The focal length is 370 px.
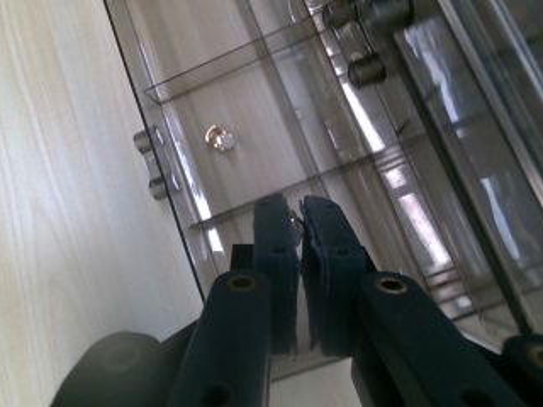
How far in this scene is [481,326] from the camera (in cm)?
16.7

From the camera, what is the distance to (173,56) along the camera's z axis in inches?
7.82

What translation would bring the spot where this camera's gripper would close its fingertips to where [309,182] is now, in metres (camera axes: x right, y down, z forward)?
(0.013, -0.017, 0.071)

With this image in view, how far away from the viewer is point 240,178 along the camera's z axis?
18.7cm

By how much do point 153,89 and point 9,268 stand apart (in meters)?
0.126

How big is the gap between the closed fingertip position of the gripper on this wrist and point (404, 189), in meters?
0.088

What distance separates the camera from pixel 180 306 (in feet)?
0.603

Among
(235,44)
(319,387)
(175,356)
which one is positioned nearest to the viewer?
(175,356)

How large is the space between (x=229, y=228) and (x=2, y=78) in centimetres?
16.4

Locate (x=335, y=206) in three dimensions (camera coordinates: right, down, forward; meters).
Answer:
(0.016, 0.001, 0.095)

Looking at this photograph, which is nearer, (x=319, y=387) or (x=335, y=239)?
(x=335, y=239)

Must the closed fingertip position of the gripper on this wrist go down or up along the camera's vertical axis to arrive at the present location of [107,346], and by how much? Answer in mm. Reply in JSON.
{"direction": "down", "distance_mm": 17}

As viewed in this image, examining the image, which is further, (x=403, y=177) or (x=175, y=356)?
(x=403, y=177)

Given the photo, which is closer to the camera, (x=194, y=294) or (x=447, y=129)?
(x=447, y=129)

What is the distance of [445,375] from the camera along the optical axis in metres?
0.050

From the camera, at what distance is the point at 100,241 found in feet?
0.631

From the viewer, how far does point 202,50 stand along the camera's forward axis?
0.197 metres

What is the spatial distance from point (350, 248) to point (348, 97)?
0.413 feet

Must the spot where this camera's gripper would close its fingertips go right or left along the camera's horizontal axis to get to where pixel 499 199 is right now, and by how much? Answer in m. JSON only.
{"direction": "right", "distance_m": 0.054}

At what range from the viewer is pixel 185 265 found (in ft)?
0.609

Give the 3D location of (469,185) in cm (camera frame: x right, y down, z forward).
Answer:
(5.6, -0.5, 10.6)

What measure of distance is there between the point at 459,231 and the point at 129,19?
0.206 m

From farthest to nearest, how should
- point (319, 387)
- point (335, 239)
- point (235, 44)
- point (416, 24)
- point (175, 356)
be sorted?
point (235, 44) → point (319, 387) → point (416, 24) → point (335, 239) → point (175, 356)

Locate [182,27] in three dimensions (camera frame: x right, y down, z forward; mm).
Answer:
(-49, -96, 200)

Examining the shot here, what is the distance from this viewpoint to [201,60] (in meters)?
0.196

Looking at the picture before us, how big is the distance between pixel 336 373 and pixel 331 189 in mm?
87
